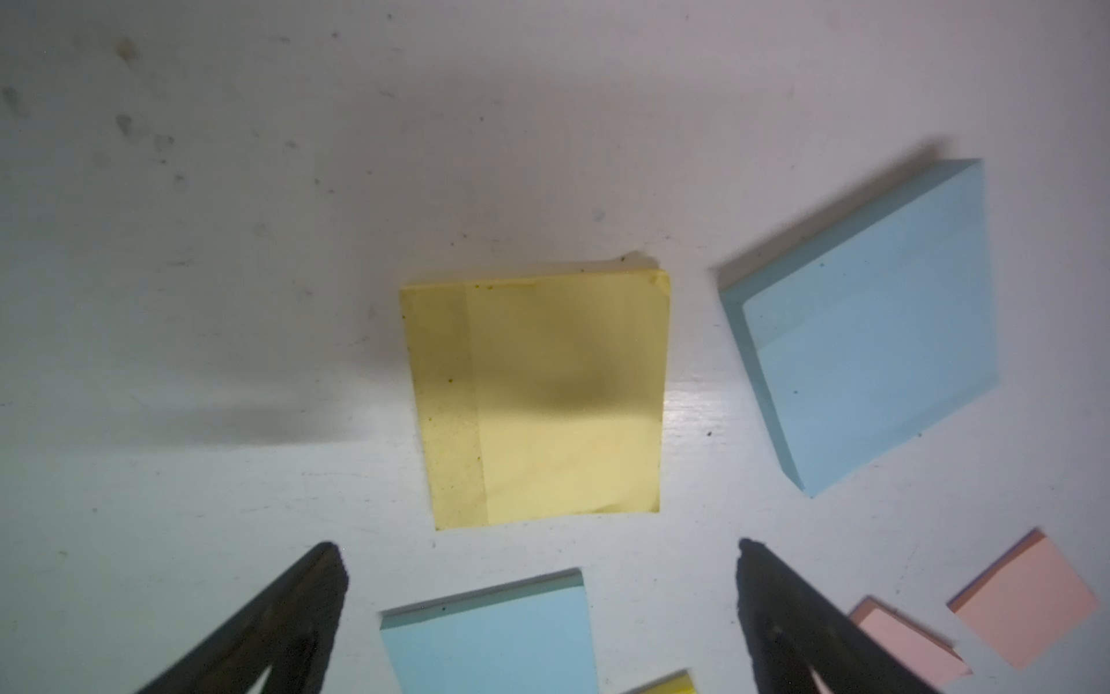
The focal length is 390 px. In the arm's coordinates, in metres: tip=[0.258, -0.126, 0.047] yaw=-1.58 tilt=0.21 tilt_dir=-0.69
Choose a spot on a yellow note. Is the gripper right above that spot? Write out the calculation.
Yellow note: pixel (539, 397)
Where the gripper would land: (534, 469)
Error right in the image ≈ 0.002 m
Error up in the image ≈ 0.024 m
Image right, in the arm's axes = (cos(yaw), sin(yaw)) = (cos(-1.58), sin(-1.58)) = (-0.009, -1.000)
Image up, in the arm's axes = (-sin(yaw), cos(yaw)) = (1.000, -0.009)
Move = error right · image right + error up · image up = 0.002 · (-0.009, -1.000) + 0.024 · (1.000, -0.009) = (0.024, -0.002) m
Goal = tip + move = (0.258, -0.126) + (0.024, -0.002) = (0.282, -0.128) m
Distance to move = √(0.024² + (-0.002)²) = 0.024 m
Lined up (within 0.02 m)? 0.024 ≥ 0.02, so no
